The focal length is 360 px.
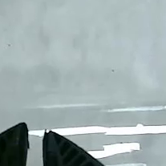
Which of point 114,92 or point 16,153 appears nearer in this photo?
point 16,153

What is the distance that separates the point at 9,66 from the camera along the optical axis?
17.5cm

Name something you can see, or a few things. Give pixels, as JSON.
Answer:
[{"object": "uncapped bottle", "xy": [143, 135]}]

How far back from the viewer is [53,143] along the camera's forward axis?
0.132 m

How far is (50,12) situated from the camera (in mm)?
183

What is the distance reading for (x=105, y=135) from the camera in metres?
0.190

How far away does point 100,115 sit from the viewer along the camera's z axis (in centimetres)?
19.0

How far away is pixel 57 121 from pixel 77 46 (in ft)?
0.131

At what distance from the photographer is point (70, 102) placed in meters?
0.185

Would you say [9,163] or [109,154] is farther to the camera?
[109,154]

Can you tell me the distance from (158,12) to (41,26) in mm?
67

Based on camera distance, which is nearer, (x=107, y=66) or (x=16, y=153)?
(x=16, y=153)

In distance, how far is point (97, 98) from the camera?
190 mm

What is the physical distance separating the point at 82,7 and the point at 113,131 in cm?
6.7

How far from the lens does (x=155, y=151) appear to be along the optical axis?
0.651ft

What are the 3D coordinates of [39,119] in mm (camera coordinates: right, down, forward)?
(-22, 18, 178)

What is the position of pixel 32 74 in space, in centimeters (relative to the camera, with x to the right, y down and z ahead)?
(-2.5, -0.4, 17.9)
